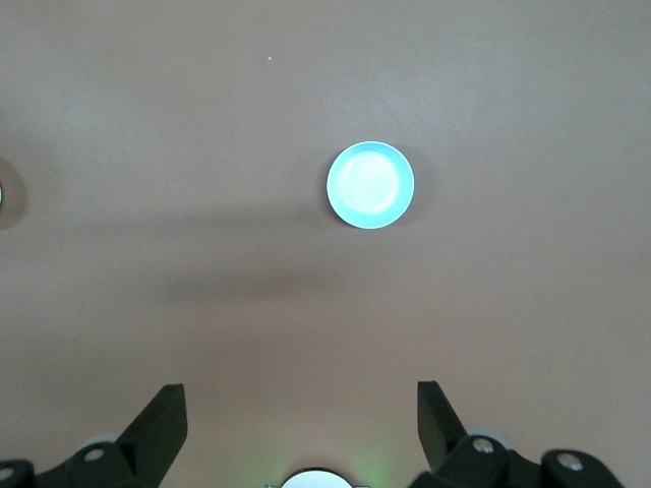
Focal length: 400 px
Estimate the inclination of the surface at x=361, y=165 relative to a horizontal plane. 5°
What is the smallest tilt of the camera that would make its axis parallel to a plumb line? 14°
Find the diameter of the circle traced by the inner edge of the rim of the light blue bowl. 5 inches
